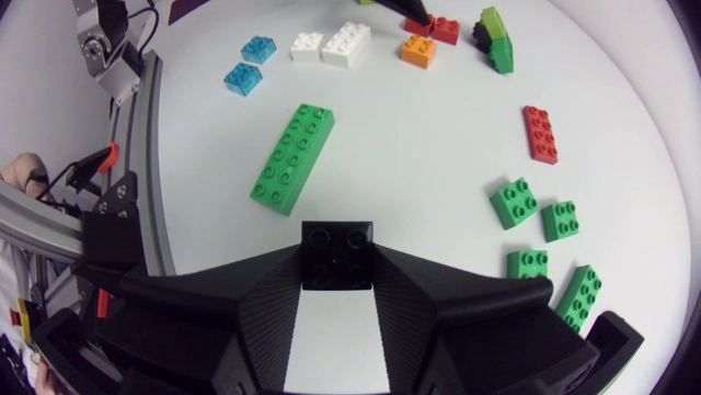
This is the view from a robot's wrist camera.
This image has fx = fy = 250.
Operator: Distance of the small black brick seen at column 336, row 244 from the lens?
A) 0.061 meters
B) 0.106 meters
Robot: B) 0.106 meters
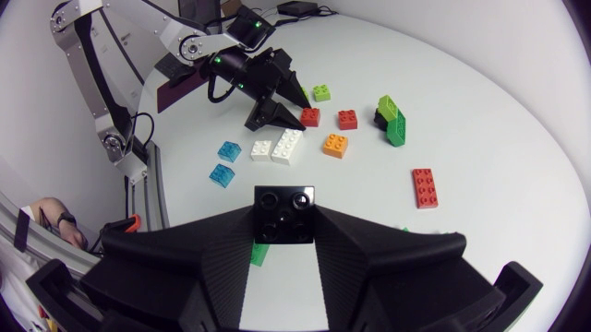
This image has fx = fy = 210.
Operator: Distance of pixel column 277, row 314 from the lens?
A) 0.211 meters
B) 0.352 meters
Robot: A) 0.211 meters
